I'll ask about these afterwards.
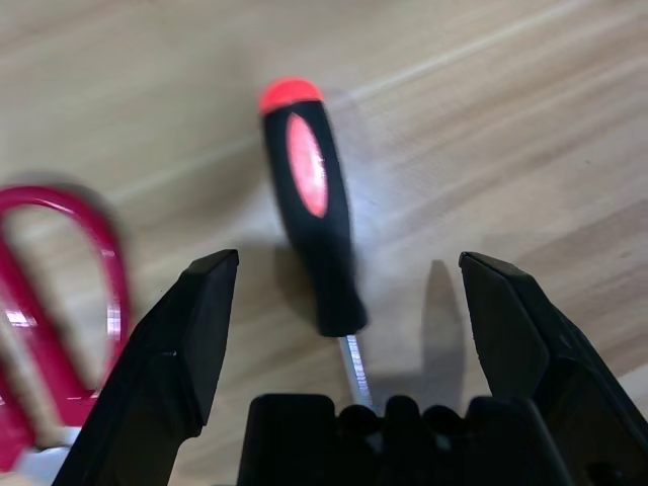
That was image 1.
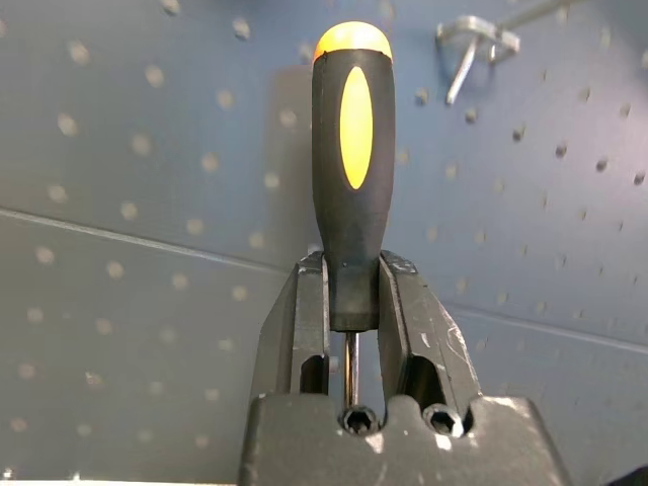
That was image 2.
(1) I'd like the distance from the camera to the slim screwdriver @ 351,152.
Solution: 11.3 cm
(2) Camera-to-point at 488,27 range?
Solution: 16.8 cm
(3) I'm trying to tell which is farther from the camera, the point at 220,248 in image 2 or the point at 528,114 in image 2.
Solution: the point at 528,114 in image 2
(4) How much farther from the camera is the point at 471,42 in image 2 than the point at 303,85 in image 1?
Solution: 3.8 cm
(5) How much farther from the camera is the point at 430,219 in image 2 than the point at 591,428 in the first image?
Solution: 11.0 cm
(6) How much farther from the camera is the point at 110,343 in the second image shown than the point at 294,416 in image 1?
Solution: 9.4 cm
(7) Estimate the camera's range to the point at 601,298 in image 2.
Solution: 21.6 cm
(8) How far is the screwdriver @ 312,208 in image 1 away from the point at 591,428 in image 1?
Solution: 9.0 cm
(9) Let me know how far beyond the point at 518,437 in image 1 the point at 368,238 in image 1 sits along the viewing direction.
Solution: 8.8 cm
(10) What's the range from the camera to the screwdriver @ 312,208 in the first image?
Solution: 13.0 cm
